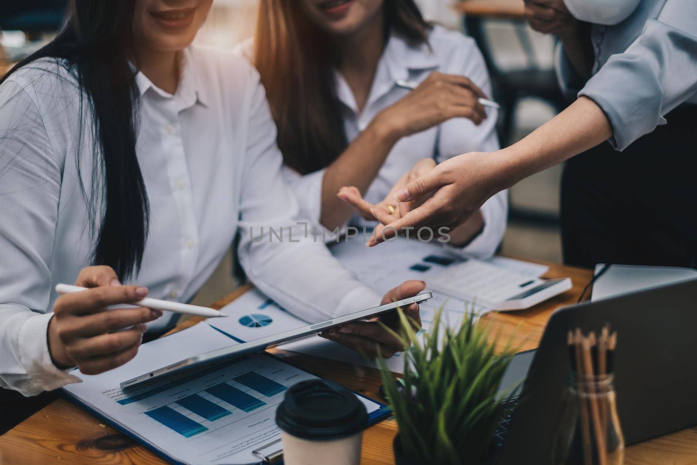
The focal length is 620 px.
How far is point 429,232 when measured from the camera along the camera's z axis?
1128mm

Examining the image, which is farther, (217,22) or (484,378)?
(217,22)

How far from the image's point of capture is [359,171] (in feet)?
4.05

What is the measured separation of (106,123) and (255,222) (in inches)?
13.4

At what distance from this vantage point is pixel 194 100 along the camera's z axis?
1.09m

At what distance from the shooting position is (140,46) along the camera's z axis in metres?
1.00

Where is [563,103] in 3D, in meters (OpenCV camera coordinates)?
(0.95, -0.57, 2.73)

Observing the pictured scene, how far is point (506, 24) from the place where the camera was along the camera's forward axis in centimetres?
365

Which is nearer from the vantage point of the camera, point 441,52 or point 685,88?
point 685,88

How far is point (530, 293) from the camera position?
39.2 inches

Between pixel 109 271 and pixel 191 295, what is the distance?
45 cm

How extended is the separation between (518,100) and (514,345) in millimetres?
2380

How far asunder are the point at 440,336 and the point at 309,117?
65 centimetres

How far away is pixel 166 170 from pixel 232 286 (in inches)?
63.8

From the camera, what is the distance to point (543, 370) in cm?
53

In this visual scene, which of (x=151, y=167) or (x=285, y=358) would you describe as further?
(x=151, y=167)

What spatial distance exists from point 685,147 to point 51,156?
1034 millimetres

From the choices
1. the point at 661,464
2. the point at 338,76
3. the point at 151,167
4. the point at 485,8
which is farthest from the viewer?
the point at 485,8

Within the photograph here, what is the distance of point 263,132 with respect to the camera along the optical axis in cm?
124

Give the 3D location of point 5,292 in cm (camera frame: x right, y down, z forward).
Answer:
(-43, 8, 78)

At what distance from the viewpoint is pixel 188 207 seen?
1.05 m

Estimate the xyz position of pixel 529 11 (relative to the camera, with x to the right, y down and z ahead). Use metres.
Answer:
(0.33, -0.40, 1.12)

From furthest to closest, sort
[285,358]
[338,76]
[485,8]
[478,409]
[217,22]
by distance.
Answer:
[485,8] > [217,22] > [338,76] > [285,358] > [478,409]
